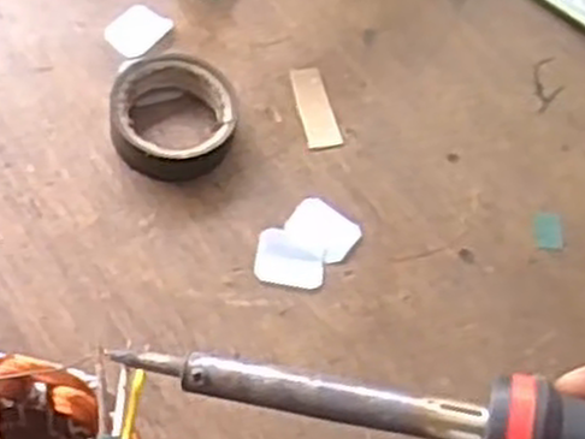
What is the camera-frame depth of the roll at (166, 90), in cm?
36.6
